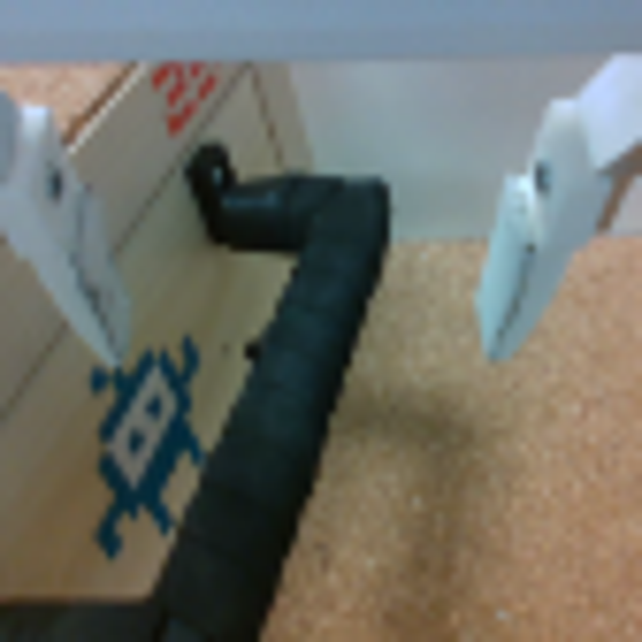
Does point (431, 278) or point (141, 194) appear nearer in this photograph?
point (141, 194)

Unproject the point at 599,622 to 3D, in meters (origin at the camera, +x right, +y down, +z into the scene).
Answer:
(0.107, 0.119, 0.321)

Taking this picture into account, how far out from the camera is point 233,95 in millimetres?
359

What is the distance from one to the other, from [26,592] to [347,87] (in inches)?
12.65

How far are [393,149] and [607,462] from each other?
0.723 feet

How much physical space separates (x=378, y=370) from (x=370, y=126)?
0.477ft

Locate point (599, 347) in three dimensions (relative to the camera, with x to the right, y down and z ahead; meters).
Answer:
(0.142, 0.013, 0.422)

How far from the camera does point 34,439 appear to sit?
0.802 ft

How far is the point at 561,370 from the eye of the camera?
0.417 metres

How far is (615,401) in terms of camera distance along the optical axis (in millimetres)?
396

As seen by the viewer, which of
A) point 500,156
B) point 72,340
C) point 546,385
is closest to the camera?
point 72,340

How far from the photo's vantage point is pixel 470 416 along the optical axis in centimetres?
40.9

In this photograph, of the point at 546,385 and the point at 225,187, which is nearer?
the point at 225,187

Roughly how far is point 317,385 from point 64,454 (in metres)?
0.084

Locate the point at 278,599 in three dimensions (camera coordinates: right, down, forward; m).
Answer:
(-0.022, 0.124, 0.360)

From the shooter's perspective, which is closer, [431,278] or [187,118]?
[187,118]

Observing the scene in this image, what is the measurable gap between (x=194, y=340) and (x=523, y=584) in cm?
17.1

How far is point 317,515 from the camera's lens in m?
0.387

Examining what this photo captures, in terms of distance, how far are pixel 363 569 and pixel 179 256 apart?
0.162 m

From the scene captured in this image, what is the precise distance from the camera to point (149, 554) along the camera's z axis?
302 mm

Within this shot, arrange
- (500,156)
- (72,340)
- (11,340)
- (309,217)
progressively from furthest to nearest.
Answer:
1. (500,156)
2. (309,217)
3. (72,340)
4. (11,340)

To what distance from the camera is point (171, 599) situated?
199 mm

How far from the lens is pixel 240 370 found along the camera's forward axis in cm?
36.8
